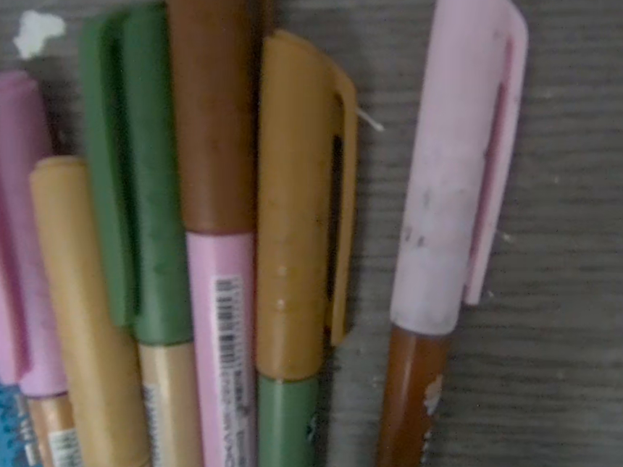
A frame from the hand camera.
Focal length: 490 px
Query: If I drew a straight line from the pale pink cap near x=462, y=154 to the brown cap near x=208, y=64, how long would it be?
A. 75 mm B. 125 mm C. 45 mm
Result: C
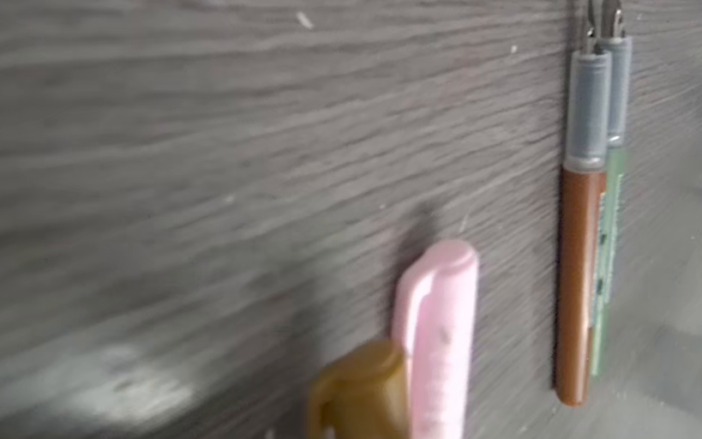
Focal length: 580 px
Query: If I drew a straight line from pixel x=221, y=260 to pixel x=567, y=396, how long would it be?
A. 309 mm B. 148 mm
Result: B
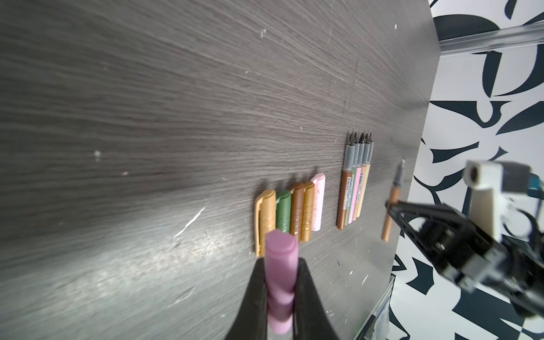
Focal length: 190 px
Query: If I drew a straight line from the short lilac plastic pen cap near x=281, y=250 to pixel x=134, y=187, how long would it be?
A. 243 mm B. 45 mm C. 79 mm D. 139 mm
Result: C
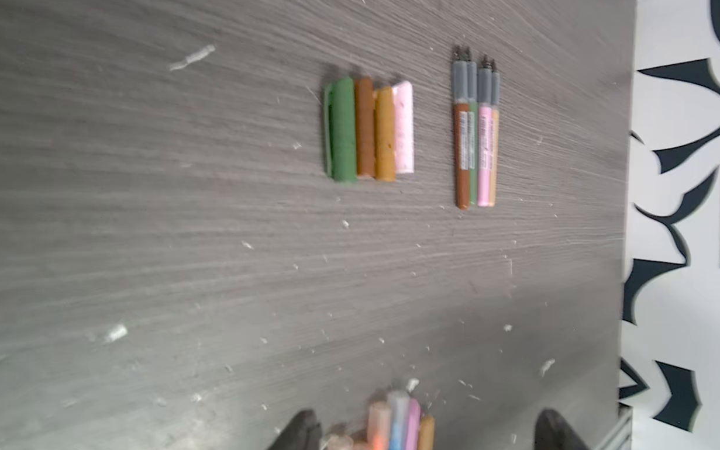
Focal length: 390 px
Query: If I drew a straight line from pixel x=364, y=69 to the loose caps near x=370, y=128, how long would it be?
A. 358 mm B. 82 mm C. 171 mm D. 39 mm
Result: D
